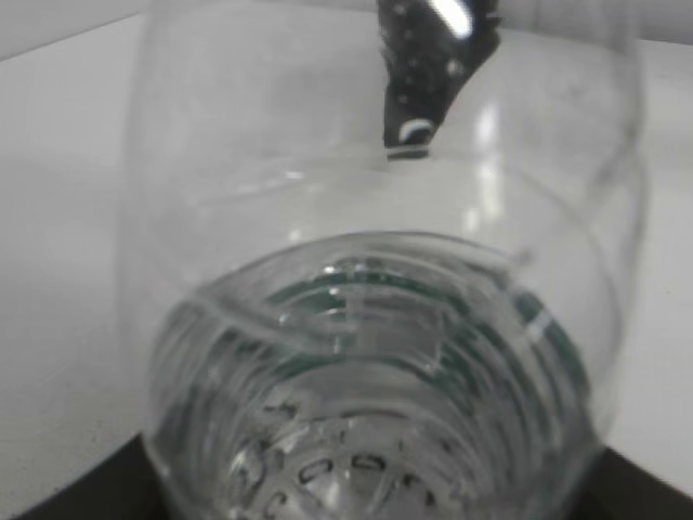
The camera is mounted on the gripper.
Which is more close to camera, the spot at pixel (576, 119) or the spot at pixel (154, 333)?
spot at pixel (154, 333)
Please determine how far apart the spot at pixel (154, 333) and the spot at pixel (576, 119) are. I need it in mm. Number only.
282
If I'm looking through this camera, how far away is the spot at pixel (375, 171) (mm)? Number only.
292
